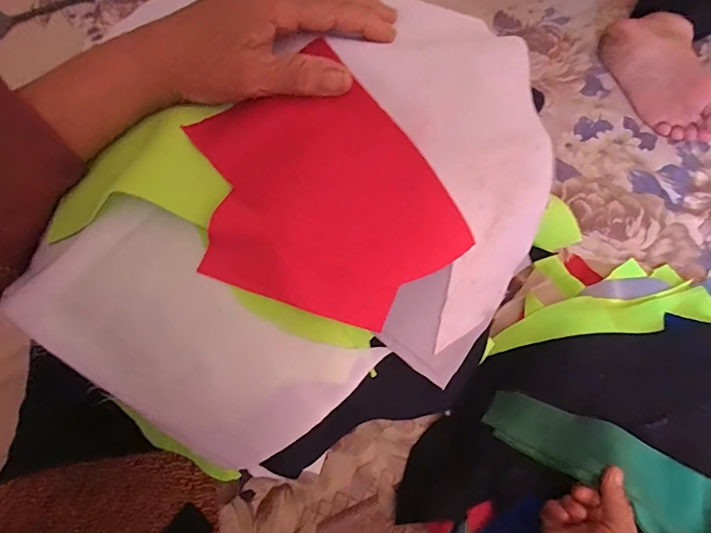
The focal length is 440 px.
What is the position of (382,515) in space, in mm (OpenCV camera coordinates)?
(27, 255, 450)

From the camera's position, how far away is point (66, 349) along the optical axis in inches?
9.22

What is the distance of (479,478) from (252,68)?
1.360 feet

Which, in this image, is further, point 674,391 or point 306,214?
point 674,391

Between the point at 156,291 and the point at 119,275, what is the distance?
2.1 cm

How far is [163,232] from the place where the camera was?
0.748 feet

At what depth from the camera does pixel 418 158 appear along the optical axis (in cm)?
23.9

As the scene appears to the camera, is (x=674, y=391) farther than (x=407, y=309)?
Yes

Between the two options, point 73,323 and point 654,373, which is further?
point 654,373

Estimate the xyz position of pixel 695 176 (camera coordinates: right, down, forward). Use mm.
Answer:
(454, -121, 588)

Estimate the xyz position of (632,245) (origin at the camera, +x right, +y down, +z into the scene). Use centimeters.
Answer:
(34.8, -2.6, 55.2)

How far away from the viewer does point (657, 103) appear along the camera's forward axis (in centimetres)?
63.5

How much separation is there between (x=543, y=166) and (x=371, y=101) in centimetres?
10.4

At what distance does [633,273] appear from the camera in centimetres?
53.4

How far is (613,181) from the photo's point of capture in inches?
23.62

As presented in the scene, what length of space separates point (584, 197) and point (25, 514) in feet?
2.24

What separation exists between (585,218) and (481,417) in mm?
299

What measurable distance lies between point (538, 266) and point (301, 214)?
408mm

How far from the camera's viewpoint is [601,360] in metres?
0.47

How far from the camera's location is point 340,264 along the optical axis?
23.5 cm

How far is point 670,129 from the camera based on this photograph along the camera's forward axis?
61.7 cm
